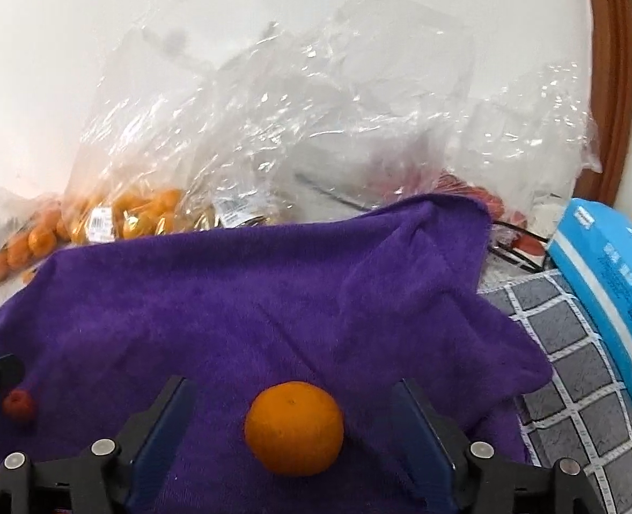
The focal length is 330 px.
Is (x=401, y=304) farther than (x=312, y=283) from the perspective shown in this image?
No

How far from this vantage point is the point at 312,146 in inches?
9.46

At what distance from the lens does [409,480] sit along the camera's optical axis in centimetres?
11.8

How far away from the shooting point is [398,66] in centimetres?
18.6

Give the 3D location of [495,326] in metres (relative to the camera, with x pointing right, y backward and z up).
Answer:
(0.097, -0.155, -0.034)

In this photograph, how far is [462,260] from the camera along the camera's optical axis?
22.5 cm

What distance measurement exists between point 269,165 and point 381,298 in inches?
5.40

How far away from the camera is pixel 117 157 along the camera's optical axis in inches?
11.44

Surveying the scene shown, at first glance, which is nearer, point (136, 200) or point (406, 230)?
point (406, 230)

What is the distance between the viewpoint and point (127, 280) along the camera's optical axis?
0.239 meters

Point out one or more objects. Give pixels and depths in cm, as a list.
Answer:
- orange [295, 428]: 11.6 cm

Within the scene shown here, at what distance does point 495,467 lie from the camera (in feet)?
0.196

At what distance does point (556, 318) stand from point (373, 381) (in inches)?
5.55

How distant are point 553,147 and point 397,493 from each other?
1.156 feet

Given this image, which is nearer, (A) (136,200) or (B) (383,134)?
(B) (383,134)

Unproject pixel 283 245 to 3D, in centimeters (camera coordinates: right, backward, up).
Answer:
(-2.3, -23.9, 0.9)

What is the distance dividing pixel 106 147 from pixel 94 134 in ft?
0.072

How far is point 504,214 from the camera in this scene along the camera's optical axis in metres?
0.267
